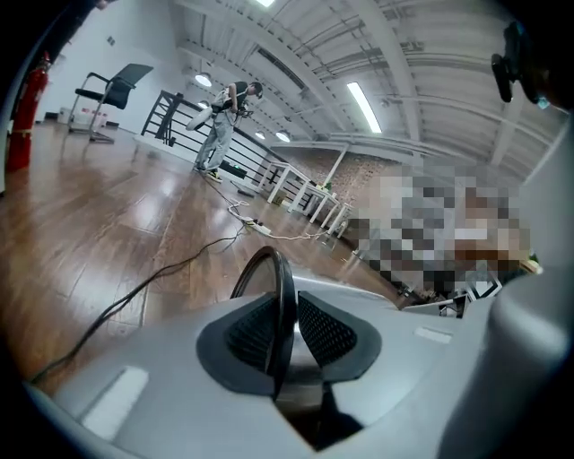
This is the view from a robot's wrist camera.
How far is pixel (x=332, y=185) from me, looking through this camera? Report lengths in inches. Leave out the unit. 147.7
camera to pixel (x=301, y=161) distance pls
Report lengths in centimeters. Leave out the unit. 499.0
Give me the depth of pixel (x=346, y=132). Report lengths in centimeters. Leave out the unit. 314.8
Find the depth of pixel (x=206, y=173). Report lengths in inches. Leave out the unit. 65.0
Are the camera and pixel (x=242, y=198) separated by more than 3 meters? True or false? False.
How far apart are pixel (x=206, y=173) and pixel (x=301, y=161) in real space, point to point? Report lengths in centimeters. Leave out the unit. 416.1
